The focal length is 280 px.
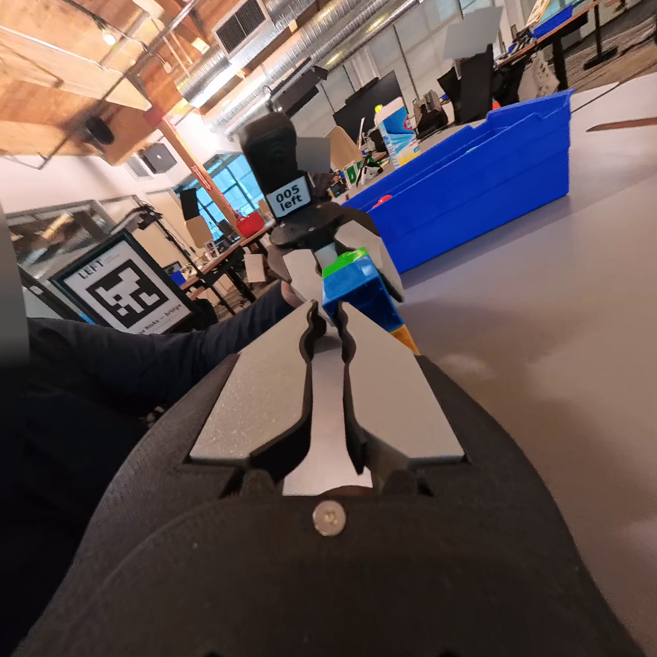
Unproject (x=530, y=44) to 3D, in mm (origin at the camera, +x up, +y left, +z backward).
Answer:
(3038, -2169, -2954)

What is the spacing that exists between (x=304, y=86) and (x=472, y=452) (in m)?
1.874

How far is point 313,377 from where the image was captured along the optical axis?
31.5 centimetres

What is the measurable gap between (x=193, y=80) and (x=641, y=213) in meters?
5.137

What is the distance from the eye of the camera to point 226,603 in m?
0.040

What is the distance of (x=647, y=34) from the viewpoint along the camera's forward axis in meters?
3.497

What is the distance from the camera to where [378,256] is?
20.0cm

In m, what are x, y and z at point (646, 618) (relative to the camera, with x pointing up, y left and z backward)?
(-0.098, -0.107, -0.093)

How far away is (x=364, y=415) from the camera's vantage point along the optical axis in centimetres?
7.4

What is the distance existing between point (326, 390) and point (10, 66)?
4.421 meters

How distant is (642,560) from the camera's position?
10.2 centimetres

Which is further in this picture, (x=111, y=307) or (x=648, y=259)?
(x=111, y=307)

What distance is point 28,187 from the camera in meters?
3.461

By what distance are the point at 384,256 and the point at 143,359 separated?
401 mm

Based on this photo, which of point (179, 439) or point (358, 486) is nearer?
point (179, 439)

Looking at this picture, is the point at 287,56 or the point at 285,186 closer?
the point at 285,186

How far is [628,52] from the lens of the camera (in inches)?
137.90

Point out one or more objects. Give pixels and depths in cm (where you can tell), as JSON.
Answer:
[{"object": "framed marker sign", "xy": [120, 288], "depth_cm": 80.5}, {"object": "orange block", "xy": [405, 337]}, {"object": "green block", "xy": [343, 261], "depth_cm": 16.9}, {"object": "blue block", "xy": [359, 295], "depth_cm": 14.2}]
